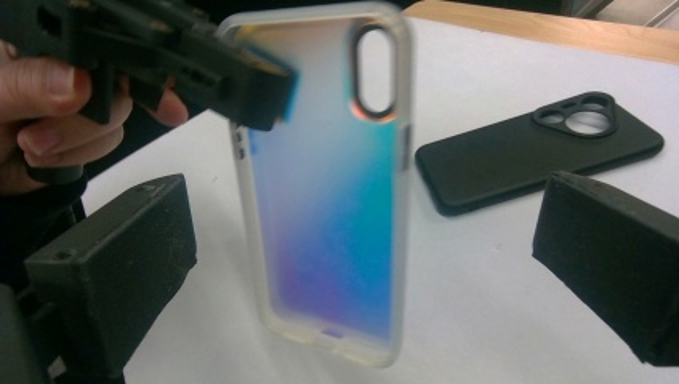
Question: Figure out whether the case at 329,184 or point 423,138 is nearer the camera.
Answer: The case at 329,184 is in front.

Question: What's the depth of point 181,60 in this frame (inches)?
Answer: 4.8 inches, roughly.

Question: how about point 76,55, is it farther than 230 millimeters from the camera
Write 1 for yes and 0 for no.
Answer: 0

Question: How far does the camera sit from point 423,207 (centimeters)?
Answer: I'd estimate 27.0 centimeters.

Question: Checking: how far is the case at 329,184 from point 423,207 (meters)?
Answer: About 0.150 meters apart.

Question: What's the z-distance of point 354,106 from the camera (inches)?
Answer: Around 4.8 inches.

